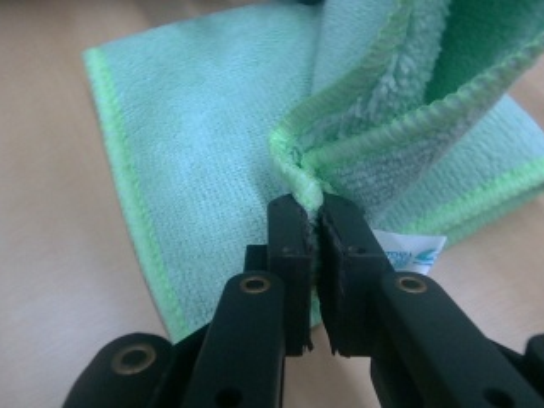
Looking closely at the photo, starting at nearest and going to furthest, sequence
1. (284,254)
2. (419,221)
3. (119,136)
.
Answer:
(284,254) < (419,221) < (119,136)

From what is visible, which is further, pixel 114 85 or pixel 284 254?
pixel 114 85

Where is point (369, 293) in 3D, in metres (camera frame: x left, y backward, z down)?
(-0.019, -0.072, 0.018)

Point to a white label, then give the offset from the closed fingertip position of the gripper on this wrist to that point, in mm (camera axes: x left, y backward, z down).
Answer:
[410, 250], offset (-26, 16, 6)

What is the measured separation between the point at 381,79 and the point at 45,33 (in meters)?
0.164

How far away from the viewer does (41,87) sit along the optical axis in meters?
0.159

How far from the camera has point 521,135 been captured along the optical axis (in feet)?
0.325

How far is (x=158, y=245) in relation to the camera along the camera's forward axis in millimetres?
115

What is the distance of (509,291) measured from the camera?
111 millimetres

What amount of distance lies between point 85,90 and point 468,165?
0.148m

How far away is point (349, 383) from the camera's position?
0.345ft

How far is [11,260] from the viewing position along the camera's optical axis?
0.420 ft

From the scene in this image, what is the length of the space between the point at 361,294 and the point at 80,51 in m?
0.163

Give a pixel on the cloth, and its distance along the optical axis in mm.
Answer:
[198,128], 133 mm

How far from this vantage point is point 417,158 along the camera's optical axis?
91 mm

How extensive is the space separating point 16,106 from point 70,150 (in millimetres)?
37

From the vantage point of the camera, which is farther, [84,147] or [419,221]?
[84,147]

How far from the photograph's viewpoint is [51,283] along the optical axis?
0.124 metres

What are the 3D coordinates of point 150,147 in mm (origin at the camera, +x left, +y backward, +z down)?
(43, -130, -20)
